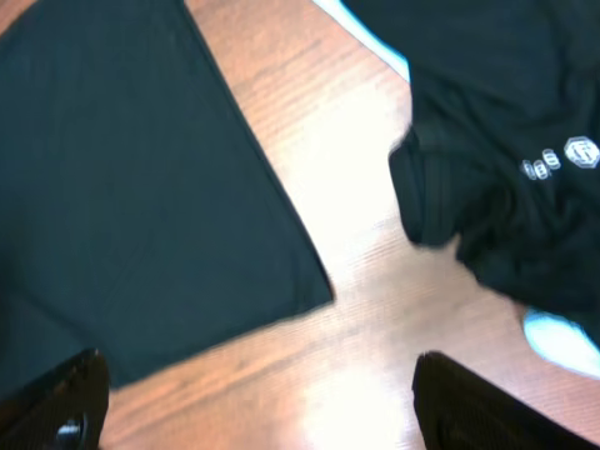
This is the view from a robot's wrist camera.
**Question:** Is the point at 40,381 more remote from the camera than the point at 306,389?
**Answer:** No

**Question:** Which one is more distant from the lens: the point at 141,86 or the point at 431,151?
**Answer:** point at 141,86

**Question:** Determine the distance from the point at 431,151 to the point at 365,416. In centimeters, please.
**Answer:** 26.9

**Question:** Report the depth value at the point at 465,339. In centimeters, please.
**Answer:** 39.3

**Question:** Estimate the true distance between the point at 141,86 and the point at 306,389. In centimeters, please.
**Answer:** 38.1

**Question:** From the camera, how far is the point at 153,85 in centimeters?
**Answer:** 44.4

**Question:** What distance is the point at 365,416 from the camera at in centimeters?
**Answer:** 41.7

